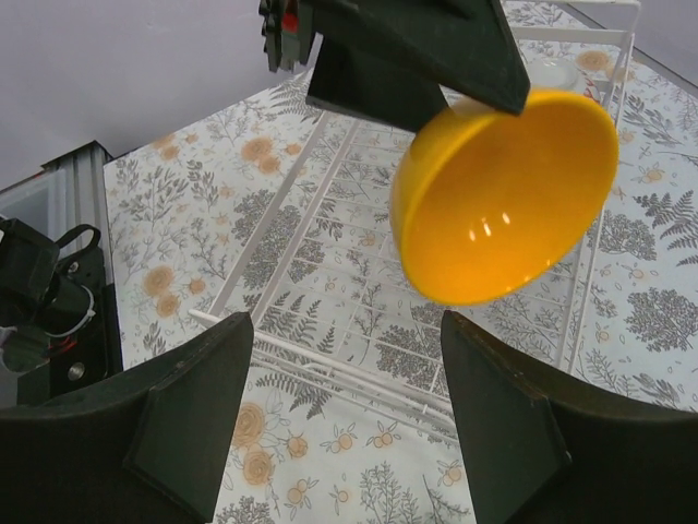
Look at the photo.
Taking the unloaded yellow-green bowl located at (497,191) as the fixed target, in which direction, right or left, must the rack located at (338,266) travel within the frame?
Options: right | left
right
The unloaded yellow-green bowl located at (497,191) is where the rack located at (338,266) needs to go. Does it have to move closer to the camera or farther from the camera?
Options: closer | farther
closer
